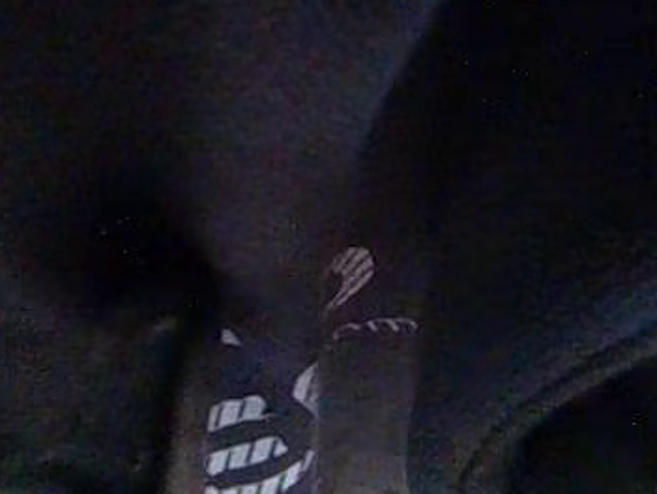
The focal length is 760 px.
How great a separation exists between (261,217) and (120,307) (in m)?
0.019

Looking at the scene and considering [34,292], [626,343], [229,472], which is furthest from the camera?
[229,472]

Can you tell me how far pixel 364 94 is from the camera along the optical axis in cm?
7.0

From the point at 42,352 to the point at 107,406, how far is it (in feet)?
0.055

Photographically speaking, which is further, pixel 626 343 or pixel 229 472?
pixel 229 472

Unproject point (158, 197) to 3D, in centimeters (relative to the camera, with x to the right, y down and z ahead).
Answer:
(-1.8, -0.5, 7.9)

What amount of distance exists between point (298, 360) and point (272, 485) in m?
0.031

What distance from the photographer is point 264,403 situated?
0.371 feet

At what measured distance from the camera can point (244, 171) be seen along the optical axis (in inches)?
3.06

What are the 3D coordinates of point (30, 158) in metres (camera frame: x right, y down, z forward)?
(-0.028, -0.008, 0.069)

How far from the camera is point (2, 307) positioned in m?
0.081

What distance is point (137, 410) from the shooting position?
72mm

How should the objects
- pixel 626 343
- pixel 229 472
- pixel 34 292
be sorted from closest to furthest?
pixel 626 343 < pixel 34 292 < pixel 229 472

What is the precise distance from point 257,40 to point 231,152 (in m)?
0.015

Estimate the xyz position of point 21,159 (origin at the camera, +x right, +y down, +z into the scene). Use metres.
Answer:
(-0.029, -0.008, 0.069)

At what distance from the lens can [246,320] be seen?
0.323 ft

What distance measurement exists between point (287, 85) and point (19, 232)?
0.032m

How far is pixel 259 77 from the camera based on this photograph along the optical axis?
0.219 feet

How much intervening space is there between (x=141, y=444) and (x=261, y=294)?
3.1 centimetres

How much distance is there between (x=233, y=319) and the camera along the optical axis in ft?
0.318

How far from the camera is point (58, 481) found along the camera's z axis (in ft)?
0.204
